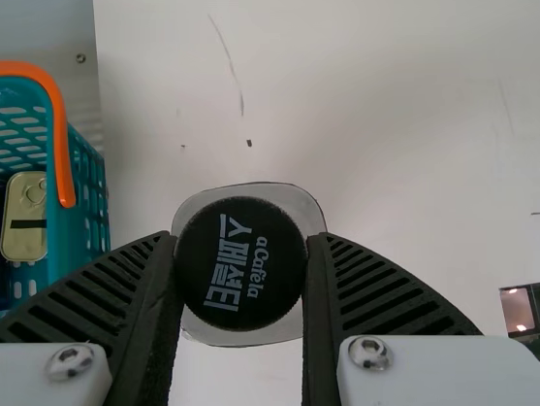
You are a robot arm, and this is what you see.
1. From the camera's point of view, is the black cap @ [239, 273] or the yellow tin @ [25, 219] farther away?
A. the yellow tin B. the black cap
A
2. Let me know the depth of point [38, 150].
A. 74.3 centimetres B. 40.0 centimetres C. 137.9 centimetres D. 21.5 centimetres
B
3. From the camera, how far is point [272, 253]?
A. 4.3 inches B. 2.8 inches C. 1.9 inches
A
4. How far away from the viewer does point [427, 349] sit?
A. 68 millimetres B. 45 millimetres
A
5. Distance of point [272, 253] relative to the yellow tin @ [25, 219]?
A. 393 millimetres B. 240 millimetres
A
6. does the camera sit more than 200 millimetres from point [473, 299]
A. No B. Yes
B
